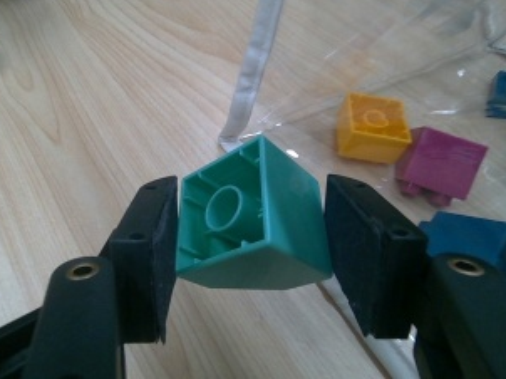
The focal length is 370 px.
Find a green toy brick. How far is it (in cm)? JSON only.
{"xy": [253, 218], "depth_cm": 9.5}
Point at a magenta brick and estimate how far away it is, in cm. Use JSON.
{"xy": [441, 165], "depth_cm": 18.1}
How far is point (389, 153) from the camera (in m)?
0.19
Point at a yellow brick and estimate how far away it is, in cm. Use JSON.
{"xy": [372, 128], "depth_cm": 19.0}
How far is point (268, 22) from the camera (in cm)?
15.1
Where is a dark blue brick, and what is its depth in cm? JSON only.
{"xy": [468, 237], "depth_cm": 15.2}
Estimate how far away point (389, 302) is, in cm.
7.3
